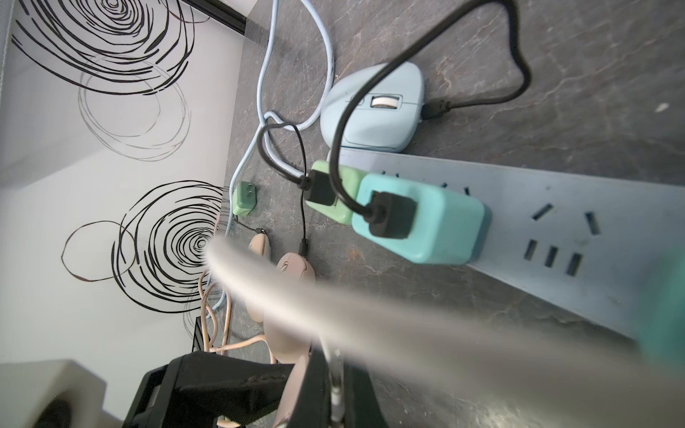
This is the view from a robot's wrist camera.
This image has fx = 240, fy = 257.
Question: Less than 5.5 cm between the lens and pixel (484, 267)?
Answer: No

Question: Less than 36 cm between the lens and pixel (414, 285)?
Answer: Yes

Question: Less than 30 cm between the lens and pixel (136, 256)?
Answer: No

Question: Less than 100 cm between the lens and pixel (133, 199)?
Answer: Yes

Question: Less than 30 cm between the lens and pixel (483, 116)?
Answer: Yes

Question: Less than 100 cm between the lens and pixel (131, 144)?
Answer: Yes

